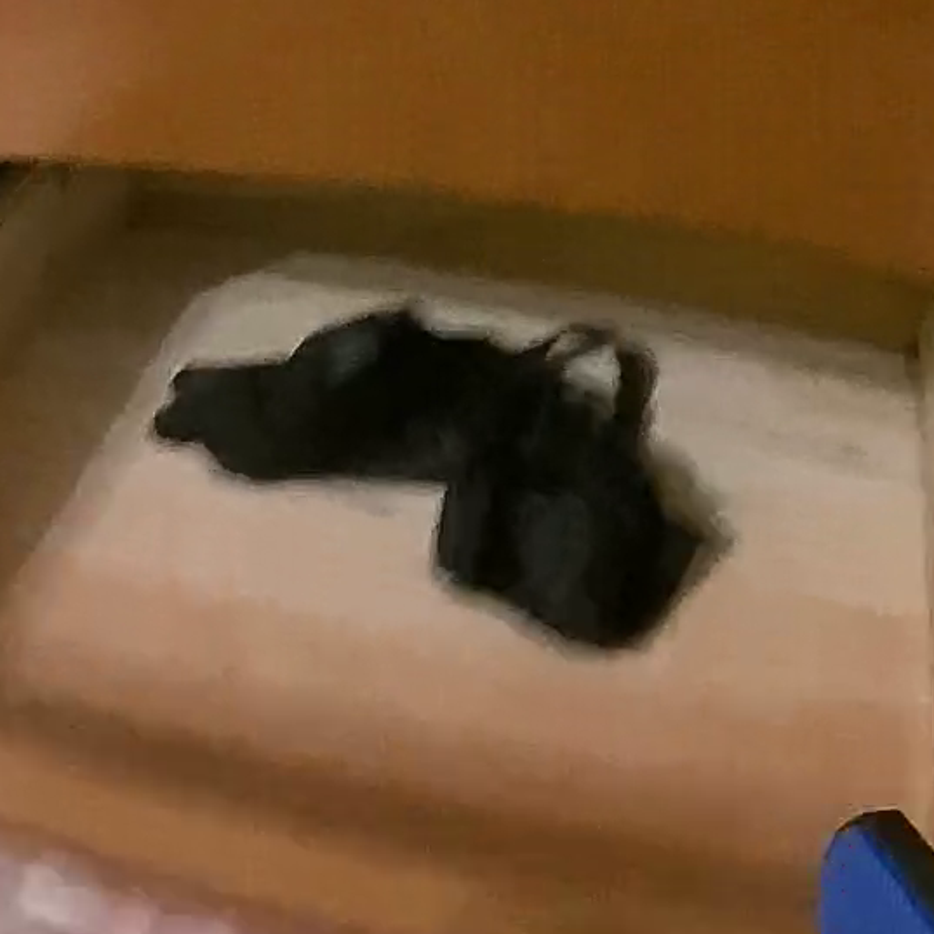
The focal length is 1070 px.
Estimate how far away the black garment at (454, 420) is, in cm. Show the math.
Actual size: about 13.8 cm
Endpoints: (301, 344), (699, 542)
Size in the image = sqrt((699 - 301)^2 + (542 - 344)^2) = 445 px
Depth = focal length * actual size / size in the image = 1070 * 13.8 / 445 = 33.2 cm
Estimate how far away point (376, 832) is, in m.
0.270
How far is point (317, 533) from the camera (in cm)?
33.7
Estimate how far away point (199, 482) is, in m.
0.354
